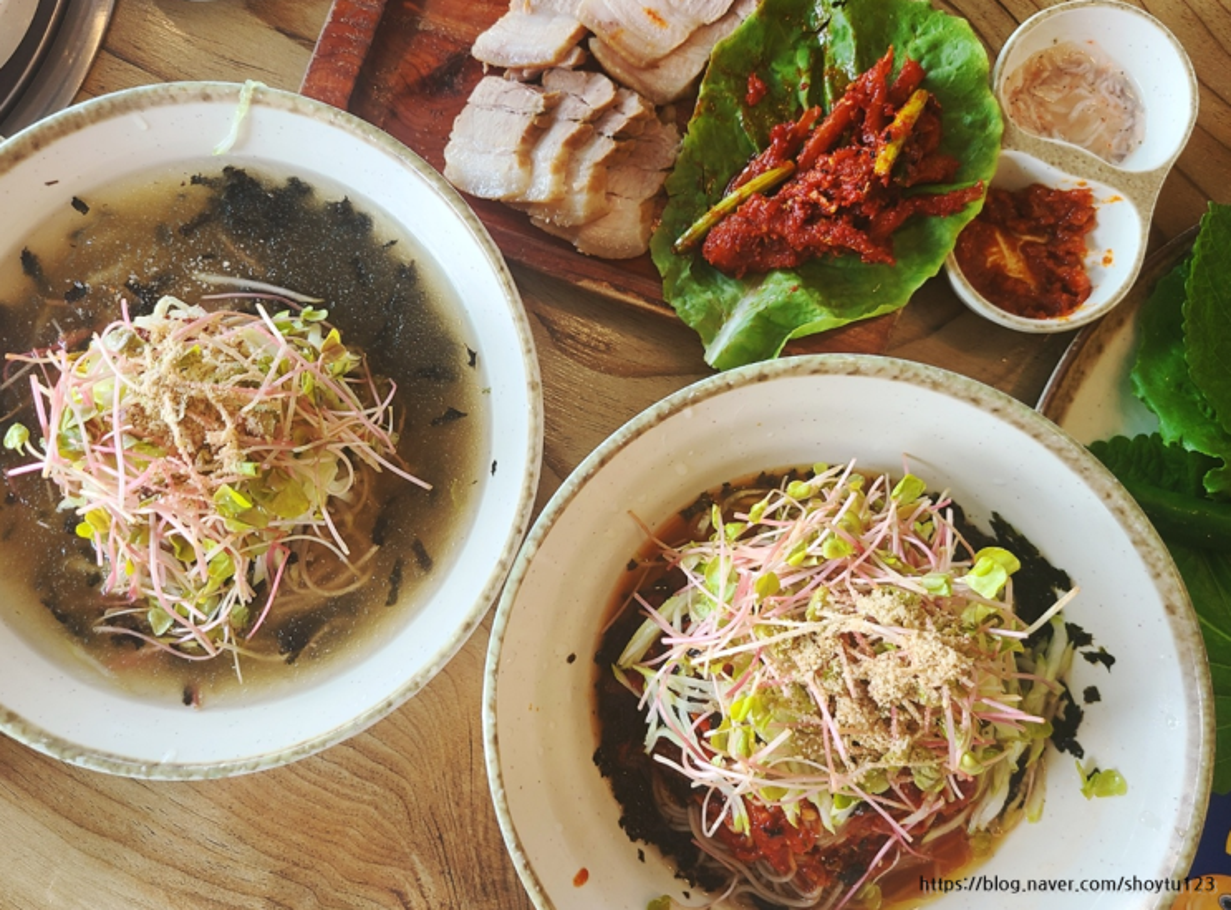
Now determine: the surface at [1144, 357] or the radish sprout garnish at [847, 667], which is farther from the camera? The surface at [1144, 357]
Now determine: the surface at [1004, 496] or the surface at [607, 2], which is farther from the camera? The surface at [607, 2]
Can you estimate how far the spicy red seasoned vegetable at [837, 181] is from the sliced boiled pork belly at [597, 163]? 3.2 in
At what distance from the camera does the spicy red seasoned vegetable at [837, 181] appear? 12.5 in
